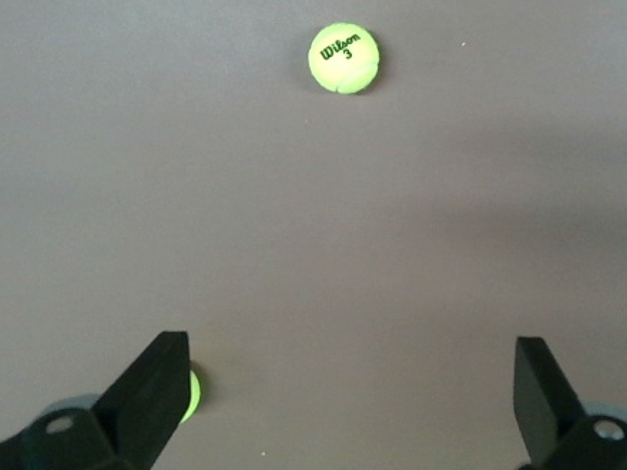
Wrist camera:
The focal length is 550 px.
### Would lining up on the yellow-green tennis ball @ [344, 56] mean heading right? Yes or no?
no

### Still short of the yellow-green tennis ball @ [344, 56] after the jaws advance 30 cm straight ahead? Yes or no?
yes

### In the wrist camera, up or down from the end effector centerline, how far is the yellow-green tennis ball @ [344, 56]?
up by 12.6 cm

